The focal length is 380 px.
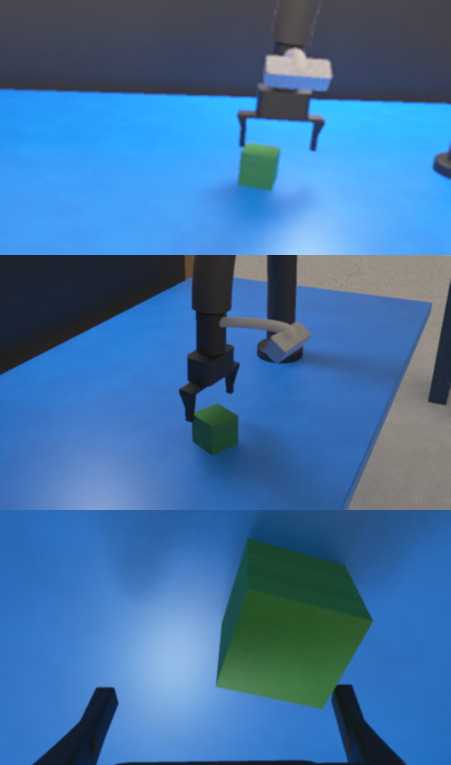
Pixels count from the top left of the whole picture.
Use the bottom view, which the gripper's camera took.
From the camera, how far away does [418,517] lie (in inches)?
6.21

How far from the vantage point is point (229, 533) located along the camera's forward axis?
16.7 cm

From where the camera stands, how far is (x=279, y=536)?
0.17 metres

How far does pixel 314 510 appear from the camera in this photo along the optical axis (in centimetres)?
15.8

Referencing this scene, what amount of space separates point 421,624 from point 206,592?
110 millimetres

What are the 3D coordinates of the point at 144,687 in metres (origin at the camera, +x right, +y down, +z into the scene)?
(-0.046, 0.028, 0.222)

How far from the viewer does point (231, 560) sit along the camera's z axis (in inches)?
6.85

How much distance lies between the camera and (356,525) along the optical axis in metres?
0.16

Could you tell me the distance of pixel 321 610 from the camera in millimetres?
133

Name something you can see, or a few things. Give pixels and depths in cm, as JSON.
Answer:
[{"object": "cube", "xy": [289, 626], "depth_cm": 13.7}]

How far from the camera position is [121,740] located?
0.820ft

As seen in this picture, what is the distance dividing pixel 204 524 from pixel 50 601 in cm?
8.6

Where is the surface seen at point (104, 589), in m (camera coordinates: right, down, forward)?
(-0.057, -0.023, 0.186)
